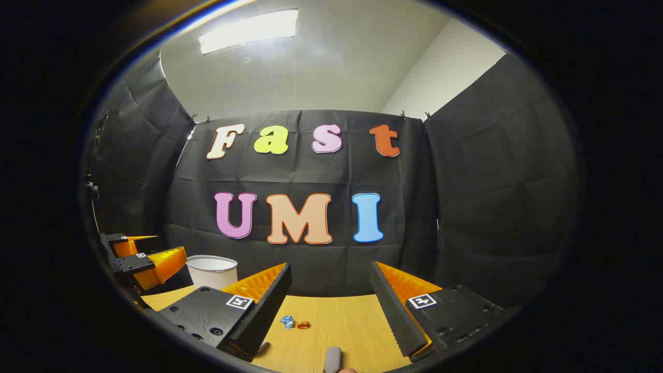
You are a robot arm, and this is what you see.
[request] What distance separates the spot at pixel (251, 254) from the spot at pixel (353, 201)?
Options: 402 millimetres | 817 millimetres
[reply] 817 millimetres
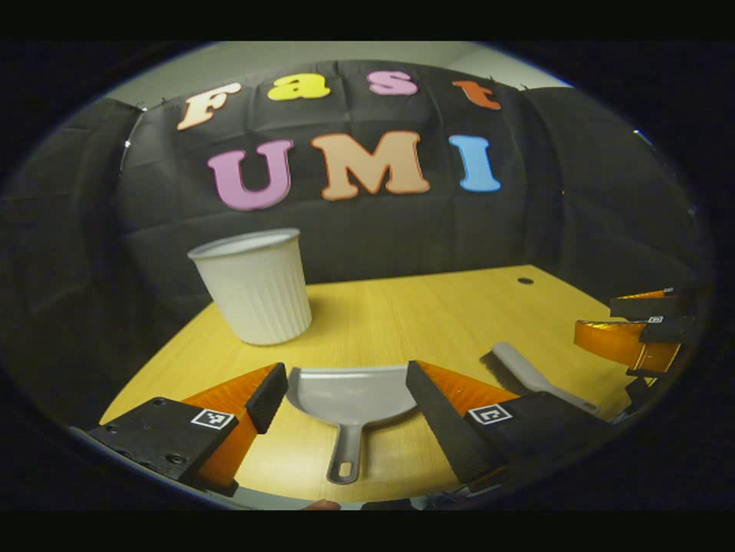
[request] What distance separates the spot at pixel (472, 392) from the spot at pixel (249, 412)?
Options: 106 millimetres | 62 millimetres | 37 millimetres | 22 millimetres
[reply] 106 millimetres
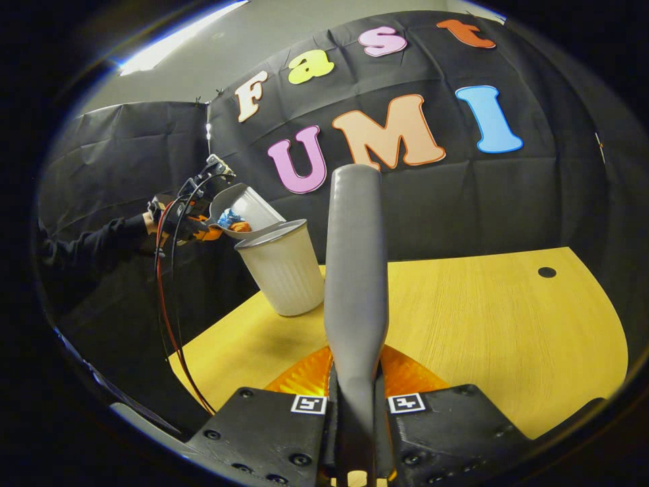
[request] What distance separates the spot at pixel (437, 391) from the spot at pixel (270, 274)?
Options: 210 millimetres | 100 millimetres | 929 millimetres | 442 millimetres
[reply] 442 millimetres
